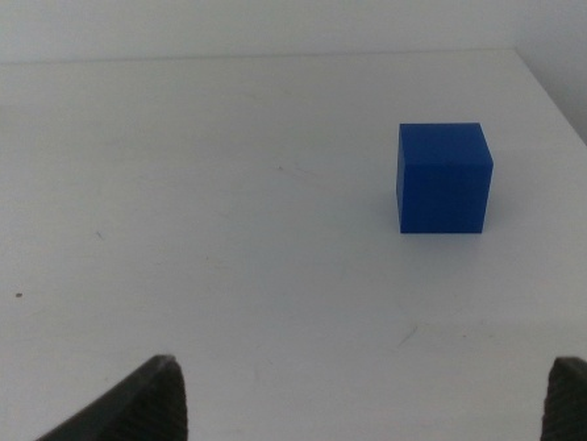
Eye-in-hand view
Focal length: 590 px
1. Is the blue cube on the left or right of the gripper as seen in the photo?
Right.
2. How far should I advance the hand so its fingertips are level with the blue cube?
About 23.6 cm.
